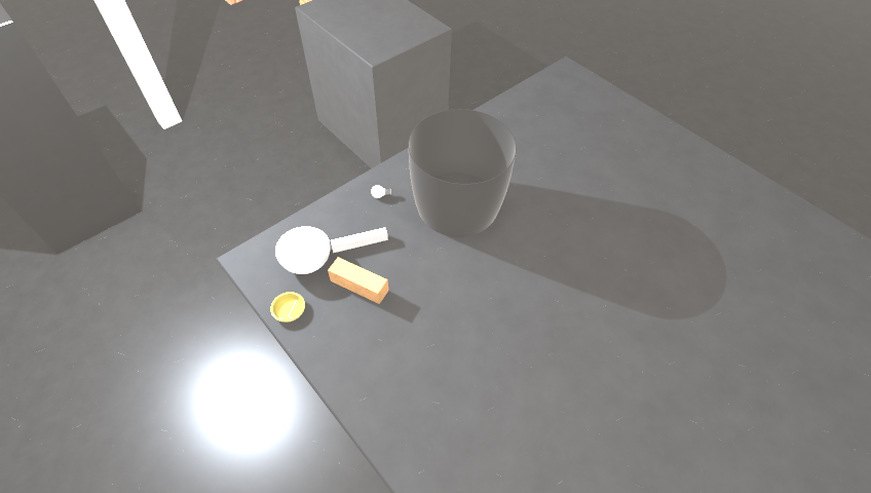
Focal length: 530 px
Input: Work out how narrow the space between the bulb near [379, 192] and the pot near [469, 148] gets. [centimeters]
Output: approximately 5.5 cm
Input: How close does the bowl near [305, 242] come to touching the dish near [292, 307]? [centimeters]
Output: approximately 3.7 cm
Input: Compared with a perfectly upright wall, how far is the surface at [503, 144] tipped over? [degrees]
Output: approximately 1°
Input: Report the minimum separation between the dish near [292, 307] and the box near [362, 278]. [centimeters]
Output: approximately 6.5 cm
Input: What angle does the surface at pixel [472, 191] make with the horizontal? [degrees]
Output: approximately 89°
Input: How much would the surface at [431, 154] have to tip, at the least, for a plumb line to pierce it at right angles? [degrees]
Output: approximately 84°
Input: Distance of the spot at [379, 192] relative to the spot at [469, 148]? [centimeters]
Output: approximately 22.5 cm
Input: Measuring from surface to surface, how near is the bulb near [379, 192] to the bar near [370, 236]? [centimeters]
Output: approximately 9.7 cm
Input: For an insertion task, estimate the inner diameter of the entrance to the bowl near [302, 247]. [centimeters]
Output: approximately 10.4 cm
